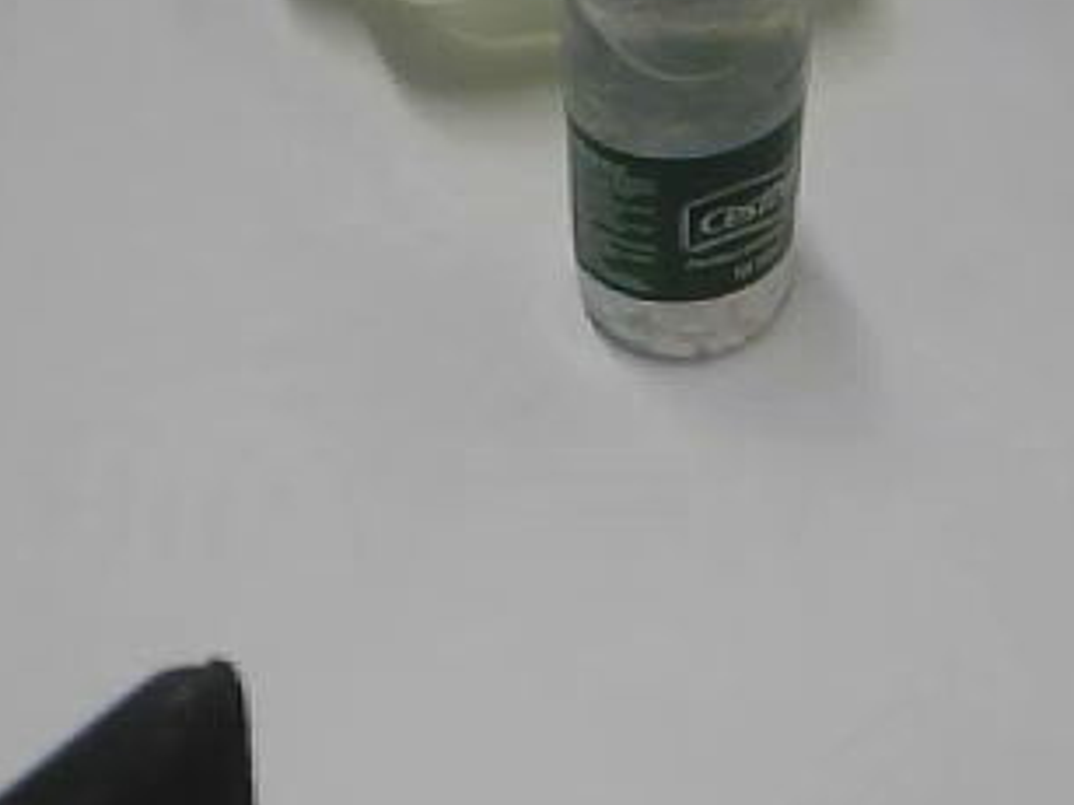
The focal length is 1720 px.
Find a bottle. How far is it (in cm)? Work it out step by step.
Position in the image: (683, 78)
Edge pixels: (564, 28), (806, 28)
Size in pixels = 806 - 564 = 242 px
True size ≈ 5.3 cm
Distance from the camera = focal length × true size / size in pixels = 1720 × 5.3 / 242 = 37.7 cm
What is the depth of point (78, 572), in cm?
40.5
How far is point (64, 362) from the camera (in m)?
0.448
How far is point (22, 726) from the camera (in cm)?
37.8
